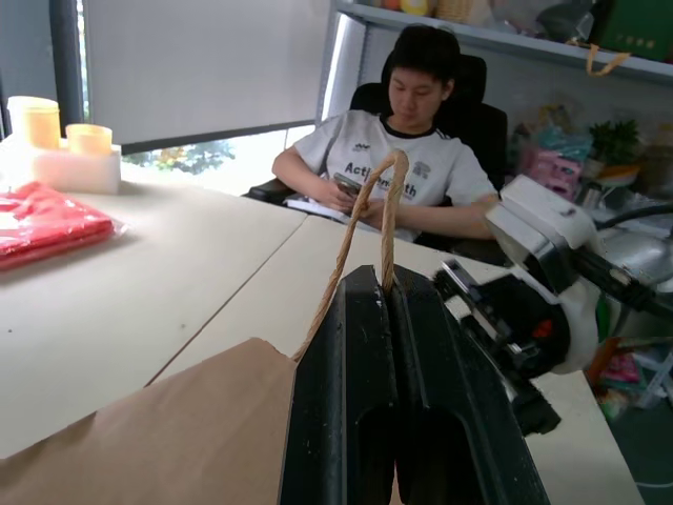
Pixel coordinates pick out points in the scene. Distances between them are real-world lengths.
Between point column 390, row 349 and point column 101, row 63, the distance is 43 inches.
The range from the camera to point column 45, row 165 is 23 inches.
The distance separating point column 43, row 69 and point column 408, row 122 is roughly 34 inches.
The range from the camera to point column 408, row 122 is 44 inches.
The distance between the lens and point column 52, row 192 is 22 inches.
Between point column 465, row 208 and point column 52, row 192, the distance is 34 inches.
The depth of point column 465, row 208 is 41 inches.
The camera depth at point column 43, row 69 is 34 inches.
